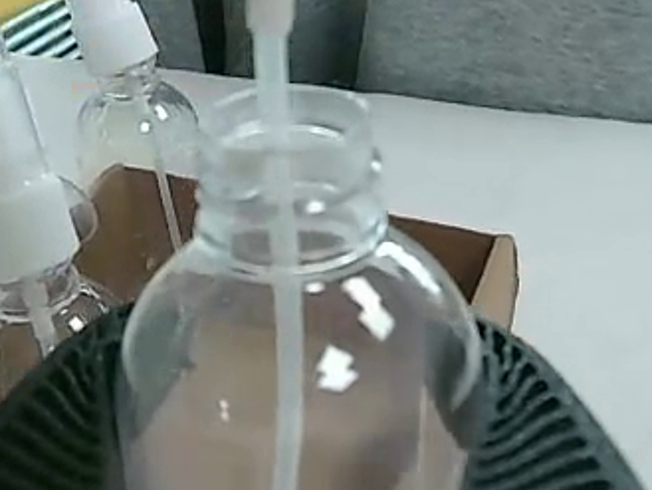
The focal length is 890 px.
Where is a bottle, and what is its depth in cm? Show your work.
Position in the image: (387, 371)
Opposite edges: (119, 369), (478, 369)
Span in the image = 478 − 119 = 359 px
Real span ≈ 4.4 cm
Distance from the camera = focal length × real span ÷ span in the image = 890 × 4.4 ÷ 359 = 10.9 cm
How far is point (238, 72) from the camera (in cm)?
58.9
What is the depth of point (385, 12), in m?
0.487
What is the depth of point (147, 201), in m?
0.304
